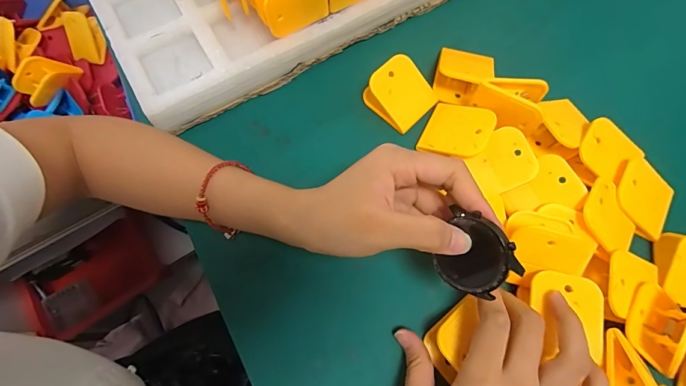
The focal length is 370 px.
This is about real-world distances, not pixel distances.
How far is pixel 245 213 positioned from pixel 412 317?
14.4 centimetres

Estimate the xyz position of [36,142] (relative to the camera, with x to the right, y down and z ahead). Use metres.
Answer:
(-0.204, -0.034, 0.248)

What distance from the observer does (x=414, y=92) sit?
1.068ft

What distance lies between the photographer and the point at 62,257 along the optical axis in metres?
0.632

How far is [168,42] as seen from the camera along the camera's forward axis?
1.091 ft

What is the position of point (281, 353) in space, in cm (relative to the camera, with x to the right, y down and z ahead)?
(-4.7, 12.2, 28.2)

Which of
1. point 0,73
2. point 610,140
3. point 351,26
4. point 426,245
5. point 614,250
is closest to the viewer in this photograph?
point 426,245

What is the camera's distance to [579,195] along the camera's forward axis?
0.895 feet

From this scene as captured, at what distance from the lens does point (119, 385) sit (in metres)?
0.236

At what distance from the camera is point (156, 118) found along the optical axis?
30.4 centimetres

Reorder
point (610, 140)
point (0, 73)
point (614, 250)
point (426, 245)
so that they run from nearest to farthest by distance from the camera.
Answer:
point (426, 245) < point (614, 250) < point (610, 140) < point (0, 73)

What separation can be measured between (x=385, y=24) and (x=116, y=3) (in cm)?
25.4

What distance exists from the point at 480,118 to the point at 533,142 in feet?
0.185

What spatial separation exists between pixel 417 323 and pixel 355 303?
4.8 centimetres

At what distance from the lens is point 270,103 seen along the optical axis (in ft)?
1.125

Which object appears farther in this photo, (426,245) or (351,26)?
(351,26)

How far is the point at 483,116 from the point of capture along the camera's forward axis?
302 millimetres

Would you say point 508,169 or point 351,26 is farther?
point 351,26

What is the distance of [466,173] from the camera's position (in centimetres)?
21.3

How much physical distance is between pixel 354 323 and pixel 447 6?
316mm

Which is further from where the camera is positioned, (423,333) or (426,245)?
(423,333)

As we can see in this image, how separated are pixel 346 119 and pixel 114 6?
24.3 cm

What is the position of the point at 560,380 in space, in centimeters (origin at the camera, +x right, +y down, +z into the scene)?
(12.4, 10.7, 21.1)
